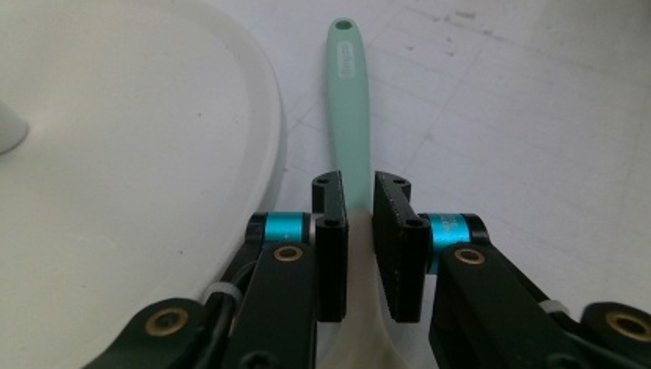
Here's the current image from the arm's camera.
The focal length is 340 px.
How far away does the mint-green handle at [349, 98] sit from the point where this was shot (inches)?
5.2 inches.
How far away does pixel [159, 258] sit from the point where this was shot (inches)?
4.0 inches.
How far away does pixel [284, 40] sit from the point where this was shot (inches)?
6.9 inches.
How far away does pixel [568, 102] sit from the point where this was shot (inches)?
5.9 inches.
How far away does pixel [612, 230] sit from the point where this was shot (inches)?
4.6 inches.
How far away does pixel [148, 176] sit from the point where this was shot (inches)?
4.6 inches.
